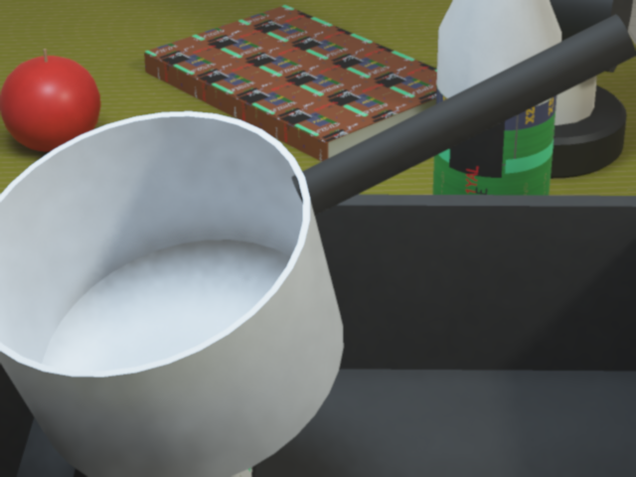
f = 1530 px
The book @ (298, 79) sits 1292 millimetres from the camera.
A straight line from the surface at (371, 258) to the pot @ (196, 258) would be 125 millimetres long.
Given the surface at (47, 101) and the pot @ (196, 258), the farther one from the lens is the surface at (47, 101).
